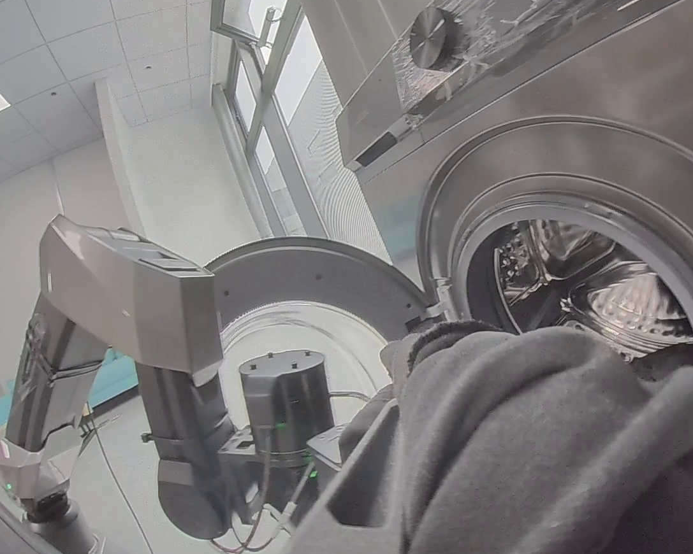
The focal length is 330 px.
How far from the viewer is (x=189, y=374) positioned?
208 mm

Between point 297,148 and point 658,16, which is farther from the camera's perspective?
point 297,148

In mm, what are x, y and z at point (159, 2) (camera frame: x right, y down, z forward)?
(-1628, -2039, 1994)

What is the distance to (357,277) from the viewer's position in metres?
0.45

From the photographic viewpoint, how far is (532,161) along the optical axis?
23.8 cm

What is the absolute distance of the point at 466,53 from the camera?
0.22 meters

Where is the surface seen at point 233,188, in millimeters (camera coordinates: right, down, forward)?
(-1355, -991, 3818)

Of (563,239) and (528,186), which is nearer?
(528,186)

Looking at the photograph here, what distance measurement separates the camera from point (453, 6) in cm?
21.8

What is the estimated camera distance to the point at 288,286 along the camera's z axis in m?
0.46

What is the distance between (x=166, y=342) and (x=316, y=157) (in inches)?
95.44

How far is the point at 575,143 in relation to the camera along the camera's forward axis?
0.632 feet

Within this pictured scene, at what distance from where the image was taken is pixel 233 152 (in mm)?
3696

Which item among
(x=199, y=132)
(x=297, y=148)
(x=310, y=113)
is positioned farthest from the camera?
(x=199, y=132)

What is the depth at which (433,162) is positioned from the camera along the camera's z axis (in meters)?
0.34

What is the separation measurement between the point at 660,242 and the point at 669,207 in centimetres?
2.7

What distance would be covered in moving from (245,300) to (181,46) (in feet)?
11.21

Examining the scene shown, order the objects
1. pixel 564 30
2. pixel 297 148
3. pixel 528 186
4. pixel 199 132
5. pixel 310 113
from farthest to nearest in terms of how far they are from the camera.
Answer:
pixel 199 132
pixel 297 148
pixel 310 113
pixel 528 186
pixel 564 30

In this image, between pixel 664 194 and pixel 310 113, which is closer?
pixel 664 194

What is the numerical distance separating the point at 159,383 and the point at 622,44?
14.17 inches

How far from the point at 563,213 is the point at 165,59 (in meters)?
3.80

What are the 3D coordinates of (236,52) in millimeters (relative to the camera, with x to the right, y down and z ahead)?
(-1267, -2256, 2995)

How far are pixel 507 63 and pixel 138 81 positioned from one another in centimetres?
393.5
